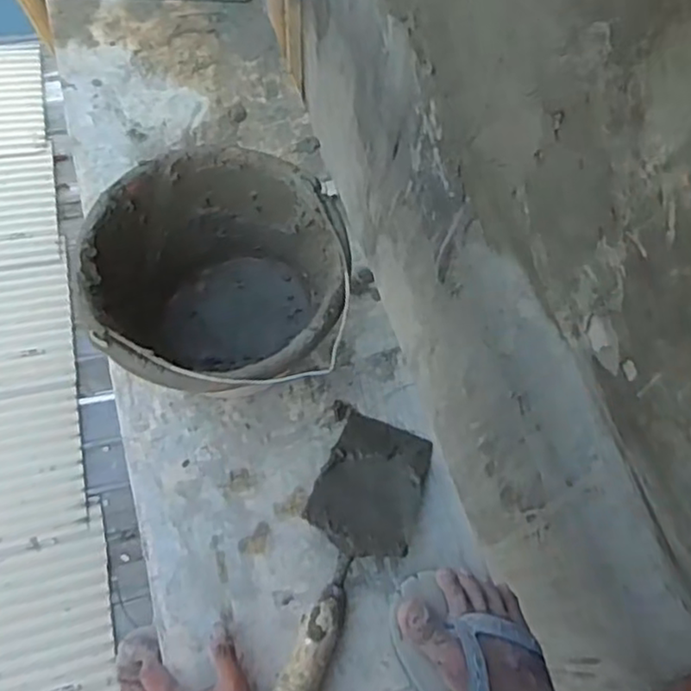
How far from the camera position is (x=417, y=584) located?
1.950 ft

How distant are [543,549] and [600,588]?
13.8 cm

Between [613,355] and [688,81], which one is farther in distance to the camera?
[613,355]

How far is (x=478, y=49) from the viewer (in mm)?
752

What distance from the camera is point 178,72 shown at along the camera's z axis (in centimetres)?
88.1

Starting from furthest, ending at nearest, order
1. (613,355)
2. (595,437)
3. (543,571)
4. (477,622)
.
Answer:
(543,571) → (595,437) → (613,355) → (477,622)

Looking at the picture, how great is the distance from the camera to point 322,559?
2.075ft

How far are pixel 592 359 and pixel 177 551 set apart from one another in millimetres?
451

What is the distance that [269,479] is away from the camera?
658mm

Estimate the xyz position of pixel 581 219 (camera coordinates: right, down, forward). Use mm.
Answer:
(231, -123, 642)

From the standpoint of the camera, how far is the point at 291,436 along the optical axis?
2.225 ft

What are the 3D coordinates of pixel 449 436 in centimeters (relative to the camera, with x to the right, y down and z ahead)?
(19.4, 16.7, 125.2)

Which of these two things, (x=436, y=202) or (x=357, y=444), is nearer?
(x=357, y=444)

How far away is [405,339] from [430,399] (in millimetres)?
130

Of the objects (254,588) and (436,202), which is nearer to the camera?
(254,588)

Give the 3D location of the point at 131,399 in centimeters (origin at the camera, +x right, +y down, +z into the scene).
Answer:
(-21.8, 5.4, 68.9)

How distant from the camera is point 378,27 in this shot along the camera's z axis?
3.555 feet

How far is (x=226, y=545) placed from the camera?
629 mm

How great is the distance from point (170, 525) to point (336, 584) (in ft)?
0.538

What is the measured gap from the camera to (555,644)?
3.168ft

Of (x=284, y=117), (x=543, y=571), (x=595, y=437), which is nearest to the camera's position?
(x=595, y=437)

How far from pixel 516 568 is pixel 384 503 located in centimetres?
53.9

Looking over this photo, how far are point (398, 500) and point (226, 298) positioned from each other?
0.288 metres
